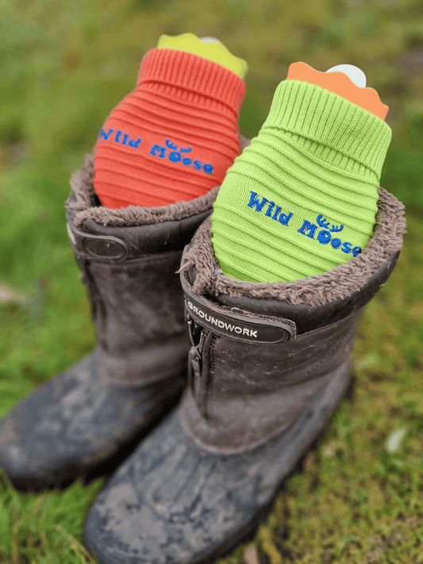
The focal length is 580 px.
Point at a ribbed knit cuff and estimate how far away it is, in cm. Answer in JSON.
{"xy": [330, 123], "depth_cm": 36.9}
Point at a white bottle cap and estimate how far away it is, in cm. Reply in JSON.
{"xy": [351, 74], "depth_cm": 38.6}
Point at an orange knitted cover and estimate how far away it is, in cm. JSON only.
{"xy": [169, 132], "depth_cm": 44.8}
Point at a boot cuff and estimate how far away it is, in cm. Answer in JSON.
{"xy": [309, 285], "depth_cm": 37.1}
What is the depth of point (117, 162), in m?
0.449
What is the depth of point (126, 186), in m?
0.450
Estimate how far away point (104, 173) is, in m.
0.452
